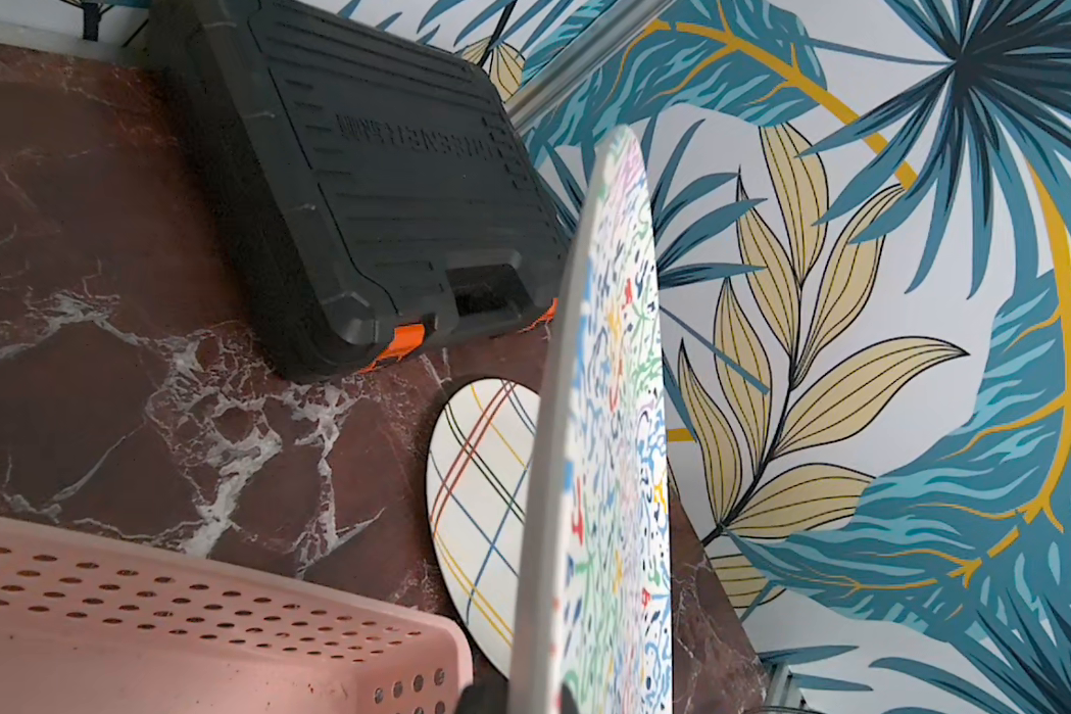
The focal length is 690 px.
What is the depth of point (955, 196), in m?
0.686
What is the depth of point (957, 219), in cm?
68.6
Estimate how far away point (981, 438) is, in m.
0.696
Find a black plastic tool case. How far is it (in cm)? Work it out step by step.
Location: (394, 239)
Opposite edges: (296, 1), (436, 346)
Span in the image = √((436 - 296)² + (346 - 1)²) = 372 px
True span ≈ 27.3 cm
Depth = focal length × true span / span in the image = 690 × 27.3 / 372 = 50.6 cm
